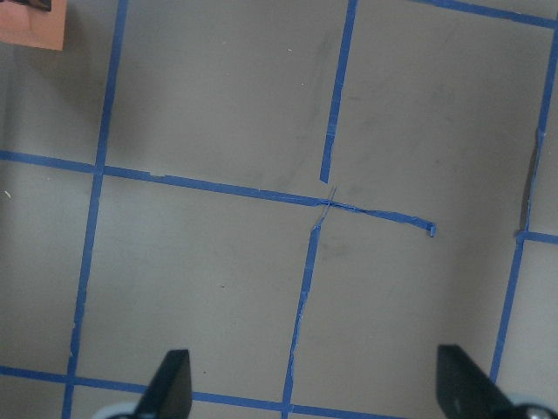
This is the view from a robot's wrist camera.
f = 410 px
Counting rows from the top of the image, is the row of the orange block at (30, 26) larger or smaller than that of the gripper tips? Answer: The row number is smaller for the orange block at (30, 26).
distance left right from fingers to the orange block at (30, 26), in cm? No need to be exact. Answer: Around 24 cm to the left.
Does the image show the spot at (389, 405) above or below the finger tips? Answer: In the image, the spot at (389, 405) is below the finger tips.
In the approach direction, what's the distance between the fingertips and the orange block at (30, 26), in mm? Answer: Roughly 228 mm ahead of the tips.
